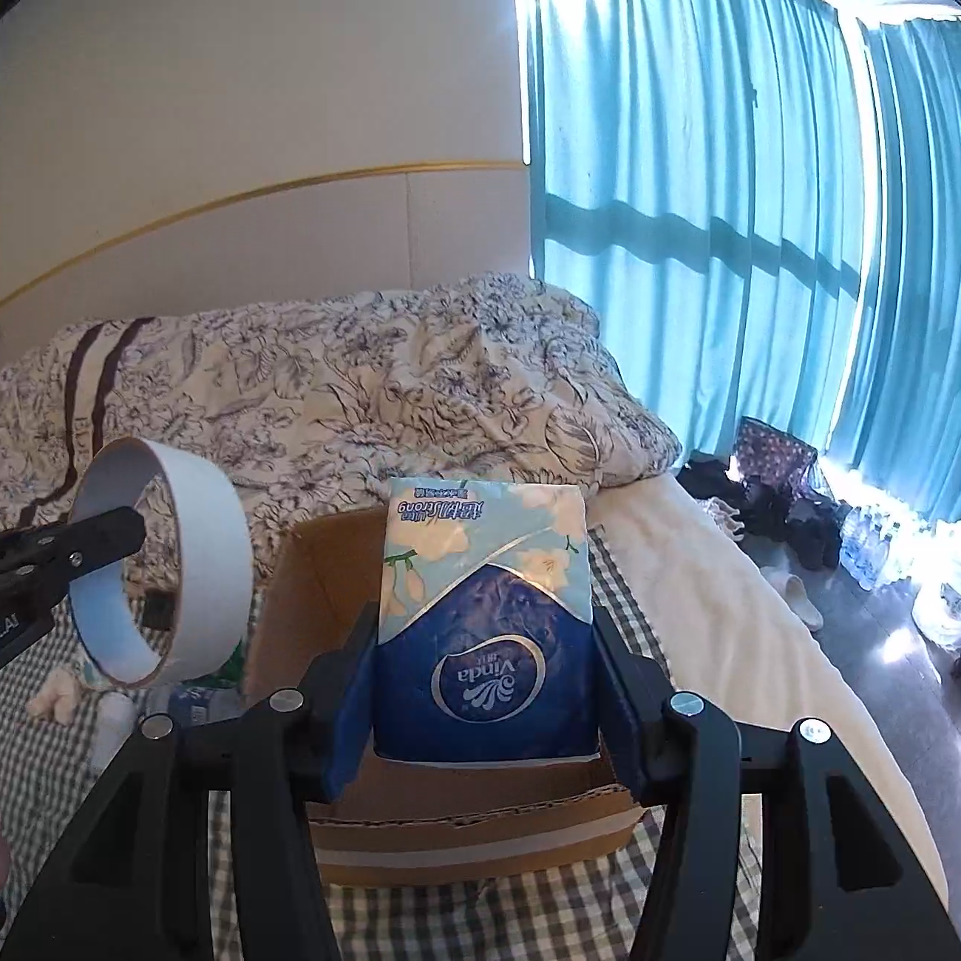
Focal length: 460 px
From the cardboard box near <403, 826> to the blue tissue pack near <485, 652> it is 14cm.
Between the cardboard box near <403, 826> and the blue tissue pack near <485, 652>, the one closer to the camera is the blue tissue pack.
